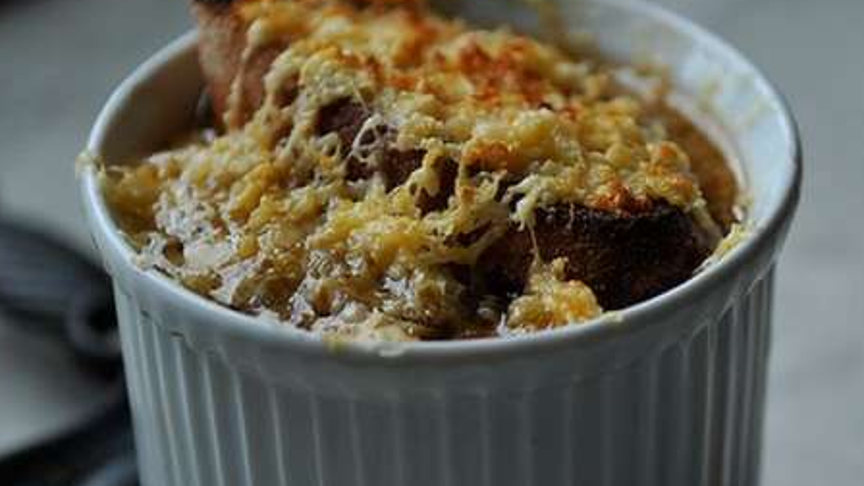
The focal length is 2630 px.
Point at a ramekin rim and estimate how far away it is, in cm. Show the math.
Position in the image: (458, 350)
Opposite edges: (105, 251), (799, 176)
Apparent size = √((799 − 105)² + (251 − 176)²) = 698 px
Real size ≈ 9.3 cm
Depth = focal length × real size / apparent size = 2630 × 9.3 / 698 = 35.0 cm
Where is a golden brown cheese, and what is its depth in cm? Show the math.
Position in the image: (405, 232)
Opposite edges: (105, 191), (718, 151)
Apparent size = √((718 − 105)² + (191 − 151)²) = 614 px
Real size ≈ 8.7 cm
Depth = focal length × real size / apparent size = 2630 × 8.7 / 614 = 37.3 cm
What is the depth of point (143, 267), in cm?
36.2
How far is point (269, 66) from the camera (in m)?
0.388
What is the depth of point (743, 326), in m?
0.373
